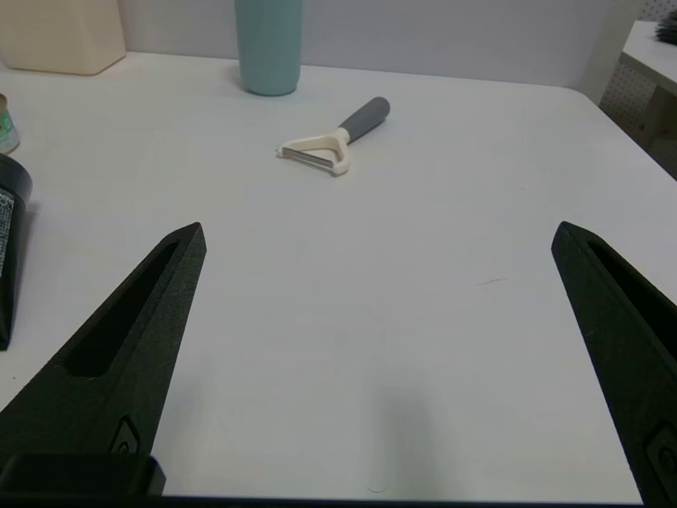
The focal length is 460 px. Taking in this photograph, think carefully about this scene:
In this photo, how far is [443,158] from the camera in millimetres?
420

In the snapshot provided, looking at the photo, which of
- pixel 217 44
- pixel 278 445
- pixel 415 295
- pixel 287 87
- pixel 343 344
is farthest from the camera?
pixel 217 44

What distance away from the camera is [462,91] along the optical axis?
561 millimetres

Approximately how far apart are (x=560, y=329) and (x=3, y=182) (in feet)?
1.11

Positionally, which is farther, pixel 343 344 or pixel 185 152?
pixel 185 152

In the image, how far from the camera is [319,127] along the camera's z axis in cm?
45.6

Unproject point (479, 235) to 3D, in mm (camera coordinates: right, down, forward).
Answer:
(101, -13, 329)

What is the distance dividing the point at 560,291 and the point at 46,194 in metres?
0.36

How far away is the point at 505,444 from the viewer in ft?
0.68

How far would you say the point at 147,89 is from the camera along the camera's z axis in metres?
0.50

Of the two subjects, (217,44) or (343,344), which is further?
(217,44)

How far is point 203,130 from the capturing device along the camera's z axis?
0.43 m

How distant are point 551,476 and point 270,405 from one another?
0.13 metres

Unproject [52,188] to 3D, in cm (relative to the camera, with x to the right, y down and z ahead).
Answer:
(-21.4, -4.9, 34.0)

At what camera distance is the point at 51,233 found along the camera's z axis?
0.980 ft

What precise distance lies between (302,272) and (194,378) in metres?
0.09

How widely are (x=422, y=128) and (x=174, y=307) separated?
415 mm

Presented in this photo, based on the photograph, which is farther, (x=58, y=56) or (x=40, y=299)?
(x=58, y=56)

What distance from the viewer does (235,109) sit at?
47.7 cm

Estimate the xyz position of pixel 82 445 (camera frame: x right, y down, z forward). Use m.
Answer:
(-0.035, 0.026, 0.061)

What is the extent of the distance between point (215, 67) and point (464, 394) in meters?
0.51

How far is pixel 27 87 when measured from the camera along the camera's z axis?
48.7 cm

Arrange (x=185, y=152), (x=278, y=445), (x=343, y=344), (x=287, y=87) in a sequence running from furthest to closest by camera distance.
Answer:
(x=287, y=87) > (x=185, y=152) > (x=343, y=344) > (x=278, y=445)
